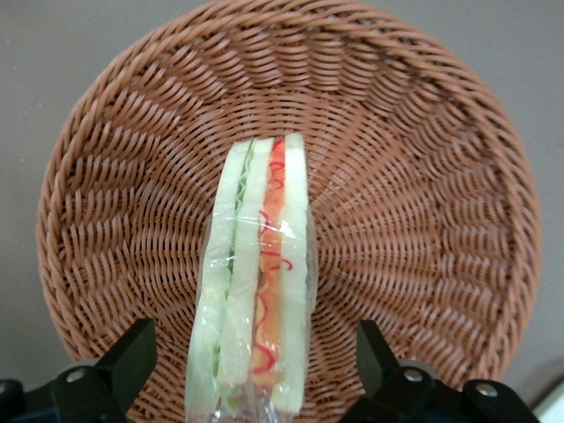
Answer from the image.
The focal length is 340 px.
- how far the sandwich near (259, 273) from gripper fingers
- Roughly 0.027 m.
